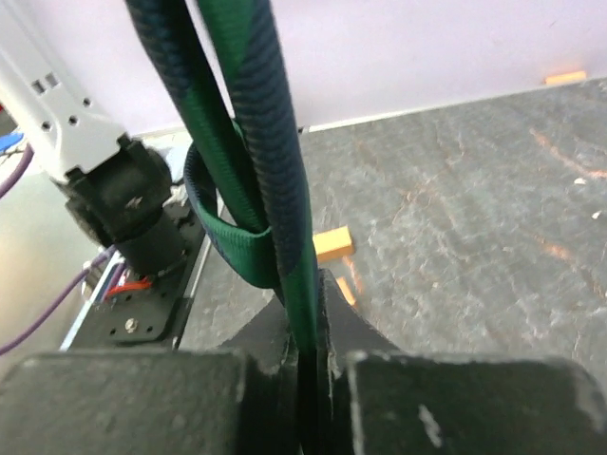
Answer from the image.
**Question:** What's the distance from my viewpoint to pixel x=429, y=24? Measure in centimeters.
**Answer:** 54.7 cm or so.

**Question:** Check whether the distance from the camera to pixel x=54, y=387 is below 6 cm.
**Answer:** Yes

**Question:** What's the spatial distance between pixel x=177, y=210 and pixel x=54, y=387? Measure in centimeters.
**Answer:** I'd say 48.6 cm.

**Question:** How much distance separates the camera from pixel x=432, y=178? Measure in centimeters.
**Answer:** It's 44.5 cm away.

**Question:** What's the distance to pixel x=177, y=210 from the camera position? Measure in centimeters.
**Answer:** I'd say 49.8 cm.

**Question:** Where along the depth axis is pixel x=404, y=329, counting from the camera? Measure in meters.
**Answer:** About 0.325 m.

